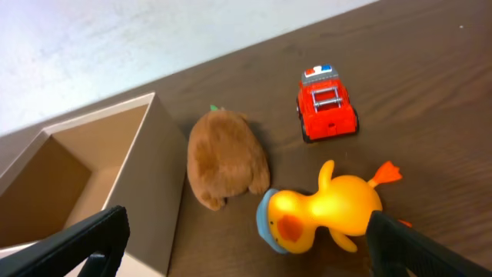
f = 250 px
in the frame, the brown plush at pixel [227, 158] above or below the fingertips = above
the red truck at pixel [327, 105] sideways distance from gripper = 8.8cm to the right
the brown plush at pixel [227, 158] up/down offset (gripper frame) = 5.1cm down
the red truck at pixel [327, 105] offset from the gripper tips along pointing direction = 18.6cm
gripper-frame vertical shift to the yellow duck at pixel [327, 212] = 6.6cm down
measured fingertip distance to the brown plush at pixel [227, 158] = 15.5cm
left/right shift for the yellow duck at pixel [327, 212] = 6.6cm to the right
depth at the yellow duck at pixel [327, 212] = 19.9cm
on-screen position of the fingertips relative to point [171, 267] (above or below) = above
